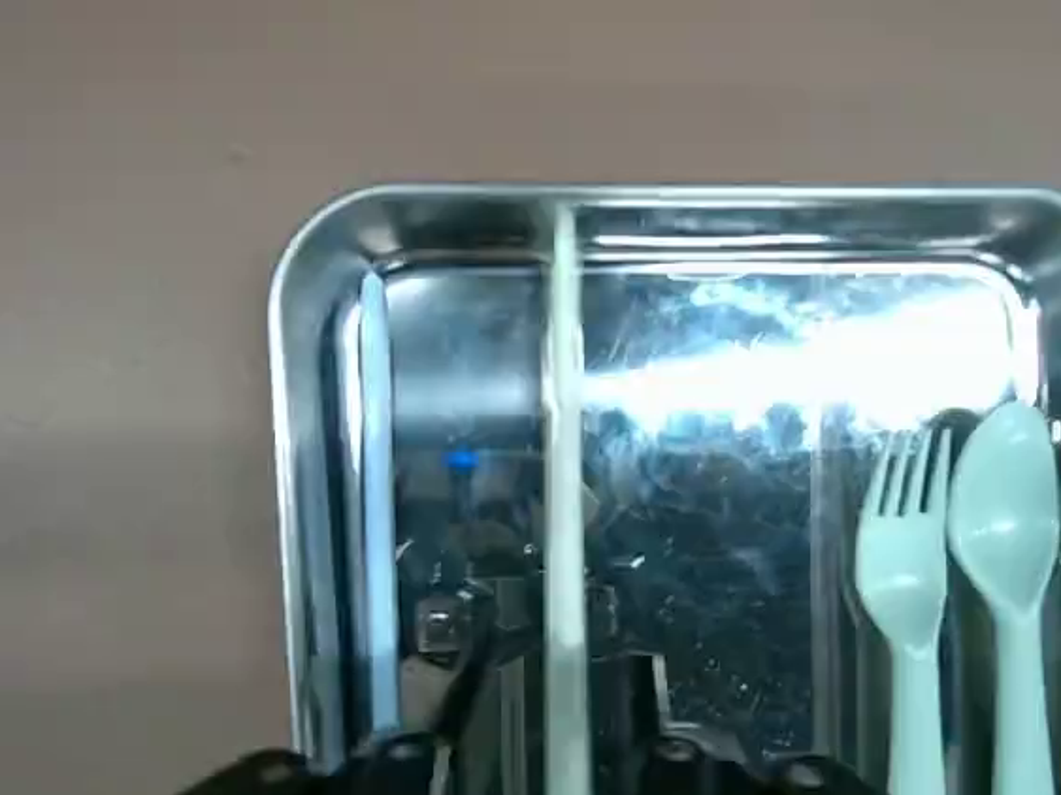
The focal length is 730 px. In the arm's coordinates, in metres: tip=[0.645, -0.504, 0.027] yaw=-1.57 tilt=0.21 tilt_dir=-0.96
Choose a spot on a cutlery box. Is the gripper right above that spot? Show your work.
Cutlery box: at (703, 198)
Spot straight below the gripper: (561, 684)
Offset right in the picture ≈ 0.033 m
Offset up in the picture ≈ 0.110 m
Picture right, in the arm's axes = (cos(yaw), sin(yaw)) = (cos(-1.57), sin(-1.57)) = (0.001, -1.000)
Picture up, in the arm's axes = (-sin(yaw), cos(yaw)) = (1.000, 0.001)
Move = offset right × picture right + offset up × picture up = 0.033 × (0.001, -1.000) + 0.110 × (1.000, 0.001) = (0.110, -0.033) m
Target = tip + move = (0.645, -0.504) + (0.110, -0.033) = (0.755, -0.537) m
Distance to move = √(0.110² + (-0.033)²) = 0.115 m
Lined up (within 0.02 m)? 0.115 ≥ 0.02, so no
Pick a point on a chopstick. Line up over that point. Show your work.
Chopstick: at (564, 405)
Spot straight below the gripper: (561, 684)
Offset right in the picture ≈ 0.002 m
Offset up in the picture ≈ 0.063 m
Picture right, in the arm's axes = (cos(yaw), sin(yaw)) = (cos(-1.57), sin(-1.57)) = (0.001, -1.000)
Picture up, in the arm's axes = (-sin(yaw), cos(yaw)) = (1.000, 0.001)
Move = offset right × picture right + offset up × picture up = 0.002 × (0.001, -1.000) + 0.063 × (1.000, 0.001) = (0.063, -0.002) m
Target = tip + move = (0.645, -0.504) + (0.063, -0.002) = (0.708, -0.506) m
Distance to move = √(0.063² + (-0.002)²) = 0.063 m
Lined up to begin with (within 0.02 m)? 0.063 ≥ 0.02, so no
